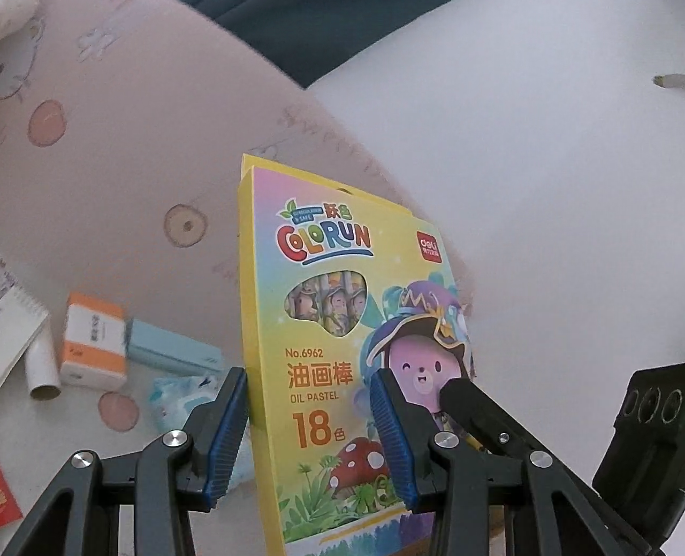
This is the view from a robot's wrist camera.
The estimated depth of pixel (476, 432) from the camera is 12.0 cm.
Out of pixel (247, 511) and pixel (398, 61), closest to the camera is pixel (247, 511).
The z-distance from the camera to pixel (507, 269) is 81.7 cm.
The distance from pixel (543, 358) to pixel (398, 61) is 71.5 cm.
